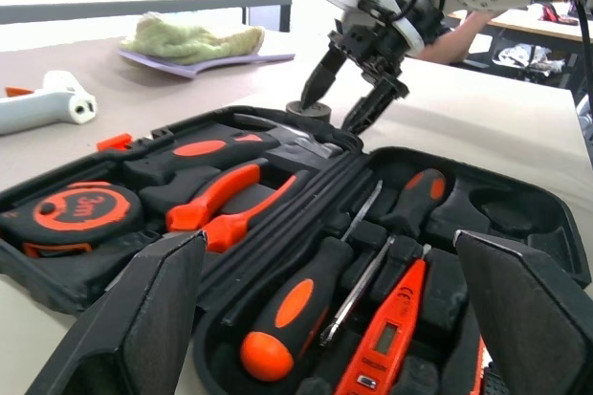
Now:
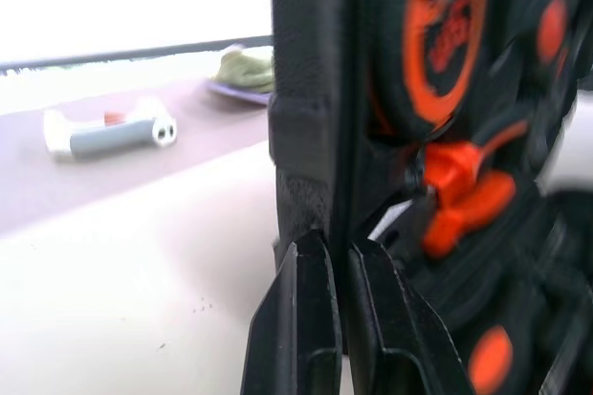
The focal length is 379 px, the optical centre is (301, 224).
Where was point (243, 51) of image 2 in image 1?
[162, 18]
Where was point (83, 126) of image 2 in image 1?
out of view
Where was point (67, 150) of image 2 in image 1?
out of view
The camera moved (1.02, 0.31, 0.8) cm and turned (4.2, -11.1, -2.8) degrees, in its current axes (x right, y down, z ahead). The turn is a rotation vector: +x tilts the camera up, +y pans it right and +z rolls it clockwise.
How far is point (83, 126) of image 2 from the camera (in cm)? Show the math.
Same point in image 1: out of view, so can't triangulate
Estimated depth ≈ 33.1 cm
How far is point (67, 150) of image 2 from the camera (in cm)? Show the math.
Same point in image 1: out of view, so can't triangulate
Estimated depth ≈ 33.1 cm
